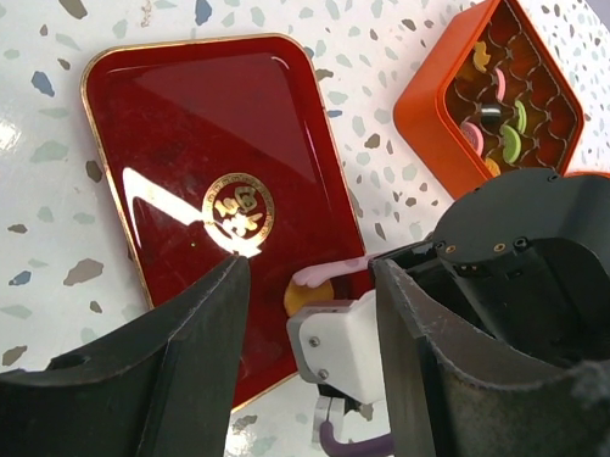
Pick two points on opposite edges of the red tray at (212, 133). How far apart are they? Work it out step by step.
True span: about 24.5 cm
Edges: (184, 42), (290, 373)
Apparent span = sqrt((290 - 184)^2 + (373 - 42)^2) = 348 px
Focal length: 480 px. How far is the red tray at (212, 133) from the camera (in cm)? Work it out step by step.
Distance = focal length * true span / apparent span = 480 * 24.5 / 348 = 33.8 cm
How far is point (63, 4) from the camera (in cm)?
28.9
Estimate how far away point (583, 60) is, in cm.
67.4
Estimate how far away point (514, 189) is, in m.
0.19
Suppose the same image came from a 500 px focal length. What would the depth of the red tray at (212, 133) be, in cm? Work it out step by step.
Distance = focal length * true span / apparent span = 500 * 24.5 / 348 = 35.2 cm
